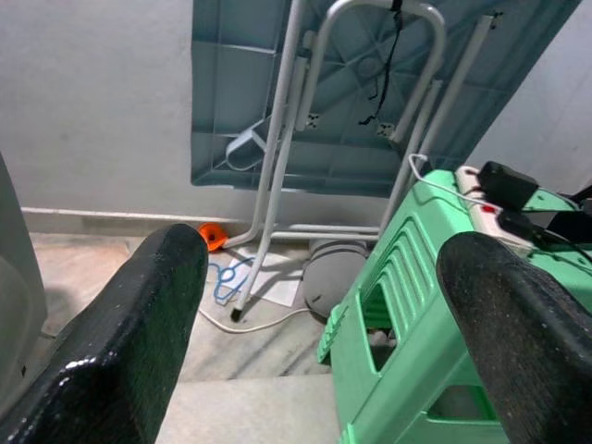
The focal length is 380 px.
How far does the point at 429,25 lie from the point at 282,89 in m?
0.350

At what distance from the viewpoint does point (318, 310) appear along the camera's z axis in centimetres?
107.3

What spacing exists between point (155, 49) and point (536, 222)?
0.888 meters

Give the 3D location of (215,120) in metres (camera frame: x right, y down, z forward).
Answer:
(-0.205, -0.238, 0.927)

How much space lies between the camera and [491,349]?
0.254 ft

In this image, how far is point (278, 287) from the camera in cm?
118.5

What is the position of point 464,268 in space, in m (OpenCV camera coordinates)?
(0.039, 0.012, 0.090)

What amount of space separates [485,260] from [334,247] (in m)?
1.092

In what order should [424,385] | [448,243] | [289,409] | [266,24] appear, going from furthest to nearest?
[289,409] > [266,24] > [424,385] > [448,243]

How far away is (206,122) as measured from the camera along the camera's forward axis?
3.038ft

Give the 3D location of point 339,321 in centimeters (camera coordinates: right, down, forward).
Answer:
(9.5, 24.6, 90.8)

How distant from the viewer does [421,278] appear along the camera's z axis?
614 millimetres

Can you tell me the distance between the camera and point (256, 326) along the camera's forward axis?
41.80 inches

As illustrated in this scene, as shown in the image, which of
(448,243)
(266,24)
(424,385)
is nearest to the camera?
(448,243)

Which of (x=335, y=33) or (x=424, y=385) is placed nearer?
(x=424, y=385)

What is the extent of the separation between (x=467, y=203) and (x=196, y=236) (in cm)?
55.3

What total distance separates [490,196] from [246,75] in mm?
579

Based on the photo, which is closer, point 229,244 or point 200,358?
point 200,358

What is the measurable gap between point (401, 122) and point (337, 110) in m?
0.175

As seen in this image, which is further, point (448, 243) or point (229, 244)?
point (229, 244)

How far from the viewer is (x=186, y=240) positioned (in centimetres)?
8.9

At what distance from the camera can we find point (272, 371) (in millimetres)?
968

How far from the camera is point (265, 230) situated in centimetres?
104.8
